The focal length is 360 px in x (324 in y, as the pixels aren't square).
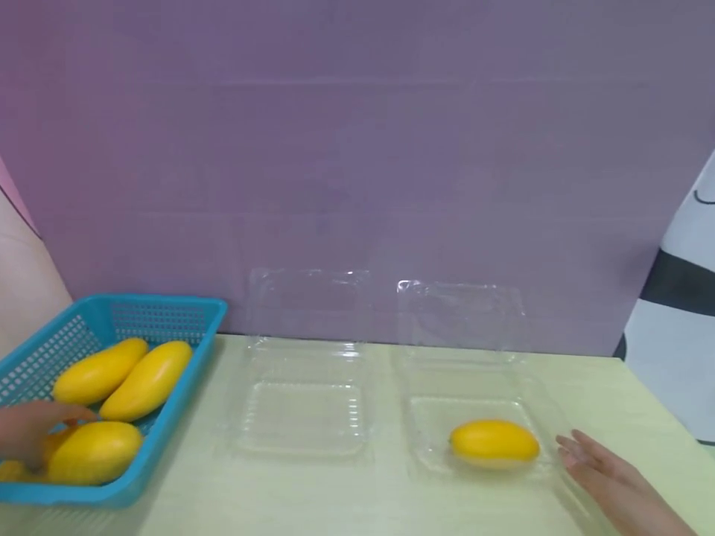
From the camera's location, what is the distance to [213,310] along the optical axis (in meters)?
0.59

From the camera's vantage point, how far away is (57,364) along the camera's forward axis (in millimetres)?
493

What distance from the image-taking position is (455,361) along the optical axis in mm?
597

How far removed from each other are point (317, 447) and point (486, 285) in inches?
15.18

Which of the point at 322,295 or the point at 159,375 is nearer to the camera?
the point at 159,375

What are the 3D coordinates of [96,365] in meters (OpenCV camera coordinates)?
(-0.384, 0.159, 0.490)

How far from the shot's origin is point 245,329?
637 mm

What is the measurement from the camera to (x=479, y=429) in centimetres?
46.7

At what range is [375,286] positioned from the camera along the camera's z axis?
2.019 ft

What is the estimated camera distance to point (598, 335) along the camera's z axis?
653mm

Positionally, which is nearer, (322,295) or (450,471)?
(450,471)

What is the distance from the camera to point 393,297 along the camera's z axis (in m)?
0.61

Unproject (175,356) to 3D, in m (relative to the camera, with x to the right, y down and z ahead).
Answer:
(-0.283, 0.152, 0.531)

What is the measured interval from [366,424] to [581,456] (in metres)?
0.26

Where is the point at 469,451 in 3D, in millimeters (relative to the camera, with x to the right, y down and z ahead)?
(140, 256, 460)

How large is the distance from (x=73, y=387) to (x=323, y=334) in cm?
36.9

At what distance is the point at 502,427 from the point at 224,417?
37.9 cm

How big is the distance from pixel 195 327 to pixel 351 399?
30.4cm

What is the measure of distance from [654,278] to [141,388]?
2.657 feet

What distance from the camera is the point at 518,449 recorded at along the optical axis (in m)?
0.47

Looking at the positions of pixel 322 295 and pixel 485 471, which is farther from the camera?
pixel 322 295
